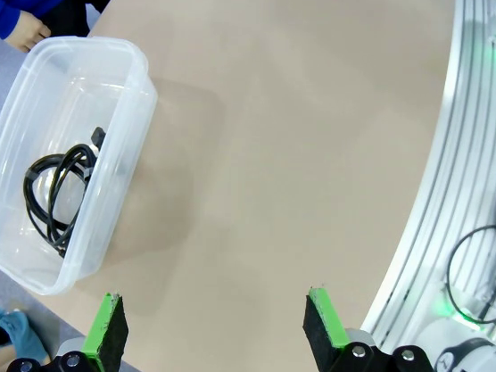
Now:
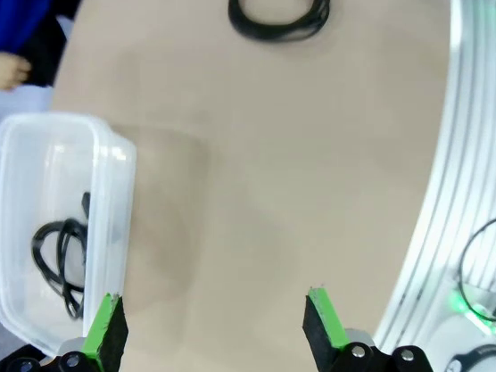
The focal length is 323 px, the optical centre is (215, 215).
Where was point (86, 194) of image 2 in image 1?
[98, 128]
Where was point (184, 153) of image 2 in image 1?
[203, 107]
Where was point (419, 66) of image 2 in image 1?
[421, 67]
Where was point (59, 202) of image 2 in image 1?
[66, 136]
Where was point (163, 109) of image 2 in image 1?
[191, 67]
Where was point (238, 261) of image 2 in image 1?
[241, 214]
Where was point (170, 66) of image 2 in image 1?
[204, 34]
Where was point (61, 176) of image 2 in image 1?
[74, 114]
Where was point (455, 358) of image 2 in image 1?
[446, 350]
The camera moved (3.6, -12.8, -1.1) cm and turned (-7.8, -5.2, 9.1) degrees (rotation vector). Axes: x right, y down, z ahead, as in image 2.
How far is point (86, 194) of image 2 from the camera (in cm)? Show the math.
Match in image 1: (98, 128)
Lens distortion: too large to triangulate
Estimated depth ≈ 44.2 cm
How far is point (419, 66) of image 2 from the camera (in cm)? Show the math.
Match in image 1: (421, 67)
Lens distortion: too large to triangulate
Estimated depth ≈ 32.8 cm
